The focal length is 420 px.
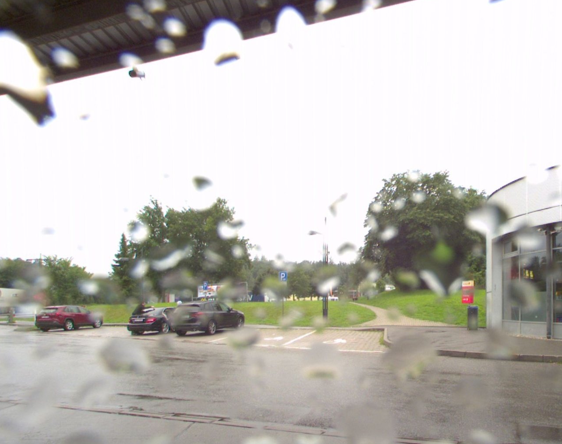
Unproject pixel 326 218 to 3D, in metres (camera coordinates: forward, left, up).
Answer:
(24.24, -2.62, 0.17)

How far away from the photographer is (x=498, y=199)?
50.4 ft

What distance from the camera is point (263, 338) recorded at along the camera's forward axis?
1724cm

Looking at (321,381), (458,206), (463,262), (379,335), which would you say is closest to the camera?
(321,381)

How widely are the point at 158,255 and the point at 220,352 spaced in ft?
144

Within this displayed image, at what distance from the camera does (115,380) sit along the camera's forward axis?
8600 millimetres

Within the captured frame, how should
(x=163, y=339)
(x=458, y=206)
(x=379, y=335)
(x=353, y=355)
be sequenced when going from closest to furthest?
(x=353, y=355), (x=379, y=335), (x=163, y=339), (x=458, y=206)

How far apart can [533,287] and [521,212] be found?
292 inches

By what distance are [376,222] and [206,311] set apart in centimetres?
2646

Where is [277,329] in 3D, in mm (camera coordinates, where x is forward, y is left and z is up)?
(22043, 135, -5538)

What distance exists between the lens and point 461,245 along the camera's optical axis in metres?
46.7

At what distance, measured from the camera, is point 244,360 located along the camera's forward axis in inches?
434

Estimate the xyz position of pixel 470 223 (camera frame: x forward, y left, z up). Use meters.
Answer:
(40.69, -18.90, 0.07)

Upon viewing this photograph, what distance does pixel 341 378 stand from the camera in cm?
754

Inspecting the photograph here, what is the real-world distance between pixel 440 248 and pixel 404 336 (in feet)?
99.6

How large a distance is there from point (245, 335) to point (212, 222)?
34749mm

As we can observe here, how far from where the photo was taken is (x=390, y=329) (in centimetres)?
1718

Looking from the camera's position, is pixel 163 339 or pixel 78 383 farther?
pixel 163 339

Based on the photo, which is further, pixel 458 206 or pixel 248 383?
pixel 458 206

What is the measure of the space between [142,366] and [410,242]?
3715 cm

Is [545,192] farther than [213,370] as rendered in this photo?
Yes

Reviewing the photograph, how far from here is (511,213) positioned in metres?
14.3

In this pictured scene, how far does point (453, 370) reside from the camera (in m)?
7.88
